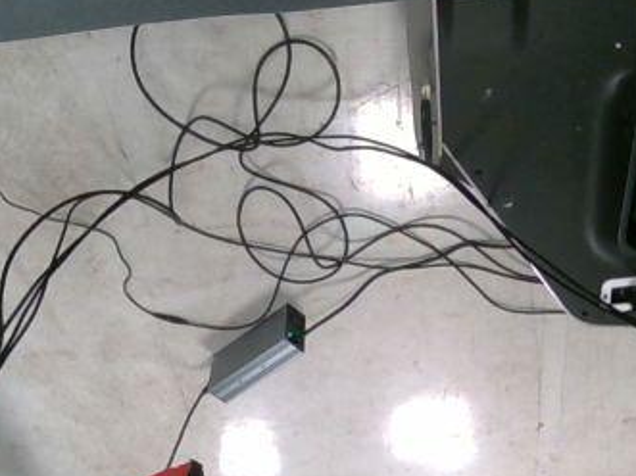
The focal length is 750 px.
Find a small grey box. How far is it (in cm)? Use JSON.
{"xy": [256, 359], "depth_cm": 134.2}
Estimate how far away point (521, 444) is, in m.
1.677
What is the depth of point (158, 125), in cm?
113.6
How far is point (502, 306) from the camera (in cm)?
140.5
